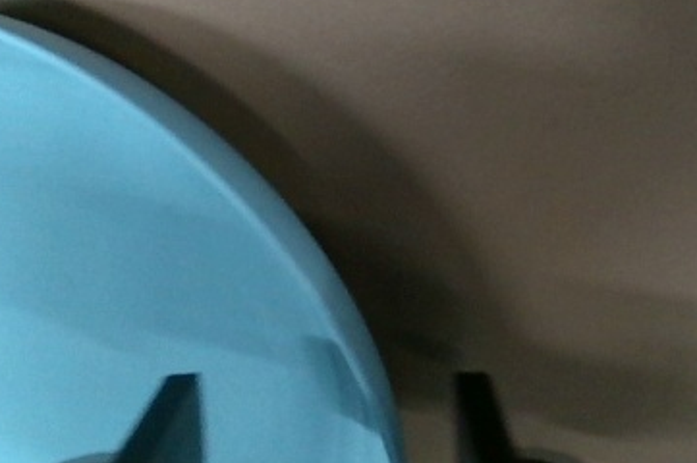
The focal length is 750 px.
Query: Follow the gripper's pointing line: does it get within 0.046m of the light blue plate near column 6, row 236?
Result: no
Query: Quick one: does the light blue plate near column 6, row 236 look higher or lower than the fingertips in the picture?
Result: higher
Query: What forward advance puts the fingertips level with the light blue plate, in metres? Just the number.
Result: 0.036
